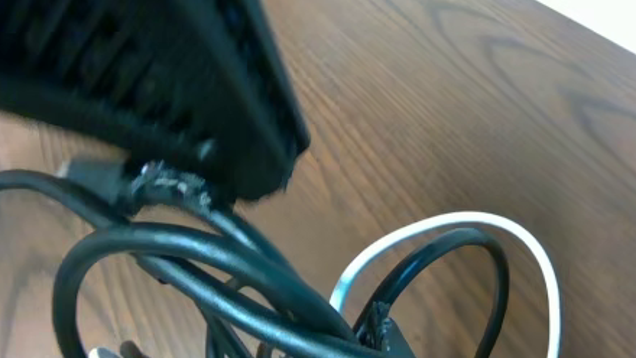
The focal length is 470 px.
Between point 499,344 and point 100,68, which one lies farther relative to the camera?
point 499,344

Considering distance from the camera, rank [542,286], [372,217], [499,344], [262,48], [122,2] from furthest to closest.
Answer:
[372,217], [542,286], [499,344], [262,48], [122,2]

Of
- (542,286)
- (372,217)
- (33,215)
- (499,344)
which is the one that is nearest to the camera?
(499,344)

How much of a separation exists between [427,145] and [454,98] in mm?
65

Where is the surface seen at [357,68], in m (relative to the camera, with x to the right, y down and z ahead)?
(0.041, -0.111, 0.476)

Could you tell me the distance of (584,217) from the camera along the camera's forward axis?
346mm

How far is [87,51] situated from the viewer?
8.0cm

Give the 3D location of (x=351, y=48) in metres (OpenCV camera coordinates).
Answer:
(0.036, -0.137, 0.497)

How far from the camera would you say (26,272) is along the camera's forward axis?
358 mm

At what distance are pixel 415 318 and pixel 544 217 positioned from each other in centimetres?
13.1

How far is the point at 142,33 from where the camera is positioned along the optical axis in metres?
0.07

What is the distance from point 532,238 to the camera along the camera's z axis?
33.7 cm

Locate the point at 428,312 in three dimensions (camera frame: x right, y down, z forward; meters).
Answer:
(0.075, 0.090, 0.310)

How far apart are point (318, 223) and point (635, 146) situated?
27.5 centimetres

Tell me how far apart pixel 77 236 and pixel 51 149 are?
0.11 meters

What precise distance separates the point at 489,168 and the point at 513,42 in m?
0.18

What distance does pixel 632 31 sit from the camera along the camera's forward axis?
1.501ft

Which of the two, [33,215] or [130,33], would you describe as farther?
[33,215]

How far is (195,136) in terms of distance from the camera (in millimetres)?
89

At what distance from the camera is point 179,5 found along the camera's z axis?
0.07 metres

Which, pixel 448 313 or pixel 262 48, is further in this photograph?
pixel 448 313

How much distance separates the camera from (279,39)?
1.700 ft

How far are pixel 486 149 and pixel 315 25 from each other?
245 millimetres
